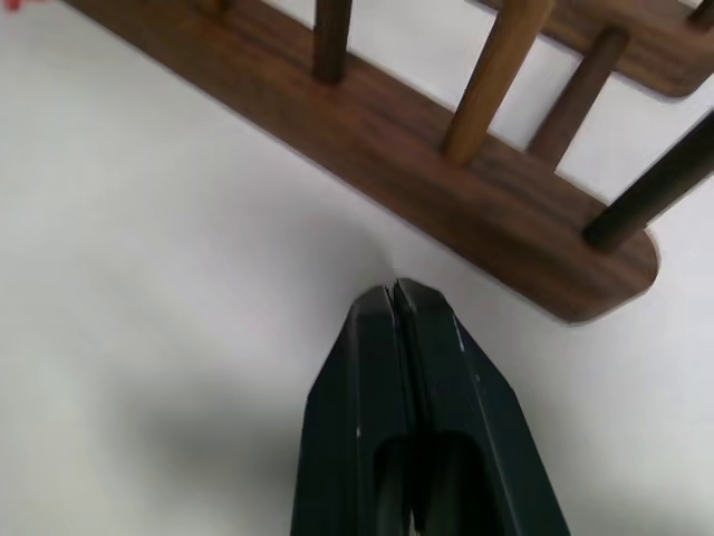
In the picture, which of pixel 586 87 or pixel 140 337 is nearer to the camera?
pixel 140 337

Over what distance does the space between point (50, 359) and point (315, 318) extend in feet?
0.184

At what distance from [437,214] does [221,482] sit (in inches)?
2.90

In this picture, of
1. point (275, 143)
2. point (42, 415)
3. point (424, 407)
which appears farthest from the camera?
point (275, 143)

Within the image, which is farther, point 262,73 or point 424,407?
point 262,73

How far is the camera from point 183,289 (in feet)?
0.332

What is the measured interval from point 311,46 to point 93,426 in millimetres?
99

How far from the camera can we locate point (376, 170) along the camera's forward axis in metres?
0.105

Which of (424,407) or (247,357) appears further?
(247,357)

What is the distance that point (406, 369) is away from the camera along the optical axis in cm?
6.9

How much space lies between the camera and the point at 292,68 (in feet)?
0.349

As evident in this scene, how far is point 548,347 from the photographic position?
0.354ft

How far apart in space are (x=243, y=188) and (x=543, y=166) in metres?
0.075

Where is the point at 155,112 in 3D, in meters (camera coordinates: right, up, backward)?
(-0.055, 0.044, -0.123)

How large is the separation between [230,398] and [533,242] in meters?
0.073

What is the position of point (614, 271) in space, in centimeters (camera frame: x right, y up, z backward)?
(5.6, -0.1, -9.4)

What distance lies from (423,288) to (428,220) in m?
0.022

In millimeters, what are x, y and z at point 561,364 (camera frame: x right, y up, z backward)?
(51, -24, -106)

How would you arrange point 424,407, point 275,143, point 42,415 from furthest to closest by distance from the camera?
point 275,143, point 42,415, point 424,407

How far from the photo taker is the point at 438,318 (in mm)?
77

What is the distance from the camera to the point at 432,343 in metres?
0.069

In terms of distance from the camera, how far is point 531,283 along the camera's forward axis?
0.340ft

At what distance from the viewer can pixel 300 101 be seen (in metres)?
0.104
